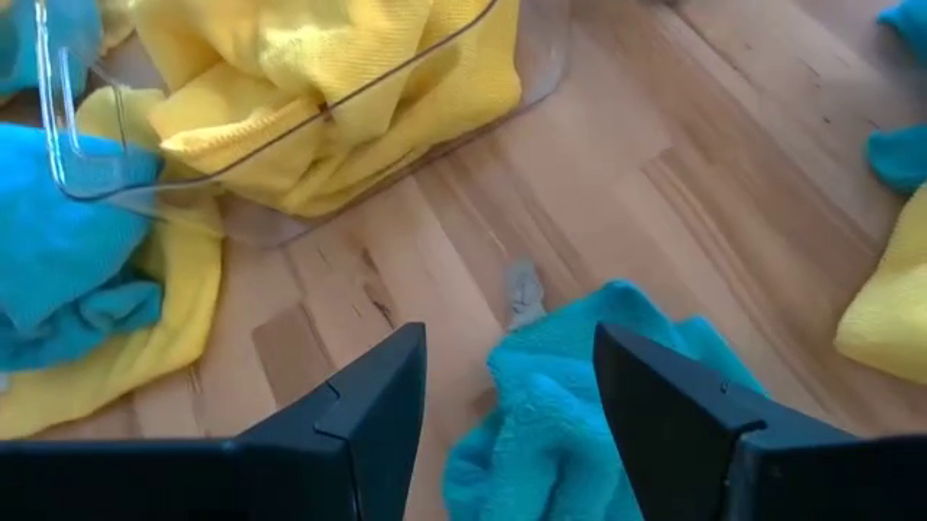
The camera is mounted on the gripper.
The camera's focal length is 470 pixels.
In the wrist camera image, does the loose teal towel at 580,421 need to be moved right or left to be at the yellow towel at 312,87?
Left.
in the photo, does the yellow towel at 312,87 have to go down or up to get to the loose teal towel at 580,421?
Down.
